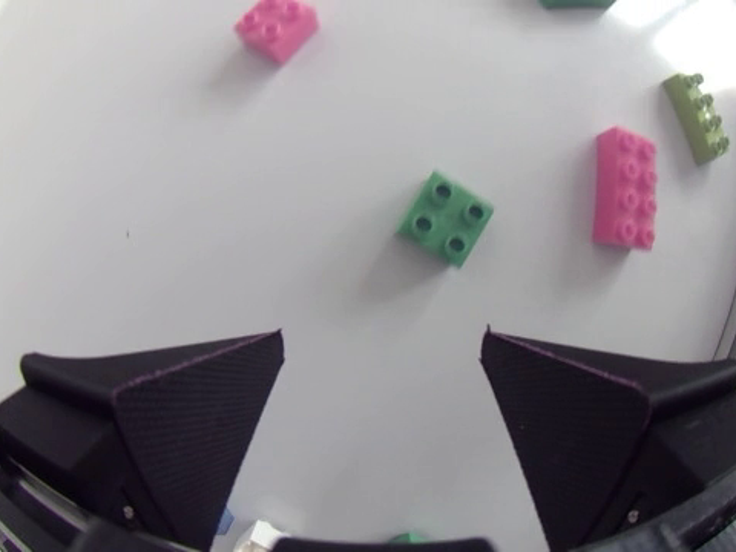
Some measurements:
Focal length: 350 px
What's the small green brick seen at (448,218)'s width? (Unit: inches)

1.2 inches

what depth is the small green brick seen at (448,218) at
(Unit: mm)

143 millimetres

